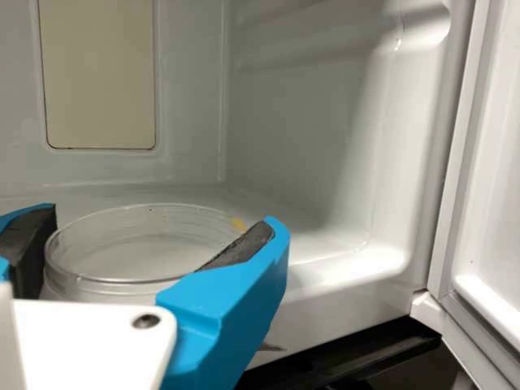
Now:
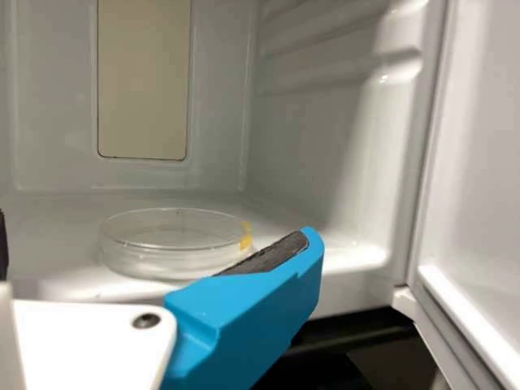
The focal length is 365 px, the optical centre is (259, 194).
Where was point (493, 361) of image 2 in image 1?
out of view
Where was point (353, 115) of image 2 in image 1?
[357, 91]
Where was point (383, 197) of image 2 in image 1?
[399, 187]
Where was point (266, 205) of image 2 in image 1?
[250, 197]
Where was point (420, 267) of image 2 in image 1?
[453, 273]
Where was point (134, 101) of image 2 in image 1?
[90, 81]
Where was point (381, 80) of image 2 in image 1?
[395, 47]
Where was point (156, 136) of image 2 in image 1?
[119, 122]
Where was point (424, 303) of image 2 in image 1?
[456, 313]
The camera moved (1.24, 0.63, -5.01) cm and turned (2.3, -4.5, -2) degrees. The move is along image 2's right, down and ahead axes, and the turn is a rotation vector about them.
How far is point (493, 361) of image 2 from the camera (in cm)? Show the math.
Match in image 1: out of view, so can't triangulate
Depth by eye ~ 15.5 cm
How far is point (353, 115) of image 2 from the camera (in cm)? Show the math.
Match in image 1: (357, 91)
Lens distortion: small
Without the rotation = (357, 91) rotated by (-2.3, 4.5, 2) degrees = (391, 108)
Parallax in x = 391 - 353 = 38 px
Pixels from centre = 391 - 259 = 132 px
Depth = (focal length * move right - pixels from centre * move ahead) / parallax = (365 * 1.24 - 132 * (-5.01)) / 38 = (452.6 - (-661.32)) / 38 = 1113.92 / 38 = 29.3 cm
